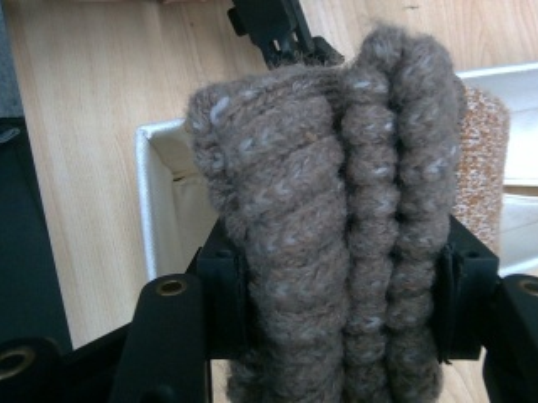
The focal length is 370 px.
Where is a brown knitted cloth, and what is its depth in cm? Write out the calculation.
Location: (327, 150)
Edge pixels: (221, 214), (448, 214)
Size in the image = 448 − 221 = 227 px
Actual size ≈ 4.8 cm
Depth = focal length × actual size ÷ size in the image = 370 × 4.8 ÷ 227 = 7.8 cm
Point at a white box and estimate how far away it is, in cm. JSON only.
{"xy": [530, 94], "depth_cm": 25.8}
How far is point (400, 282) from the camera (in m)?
0.077
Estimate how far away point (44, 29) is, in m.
0.235
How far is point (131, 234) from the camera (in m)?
0.236
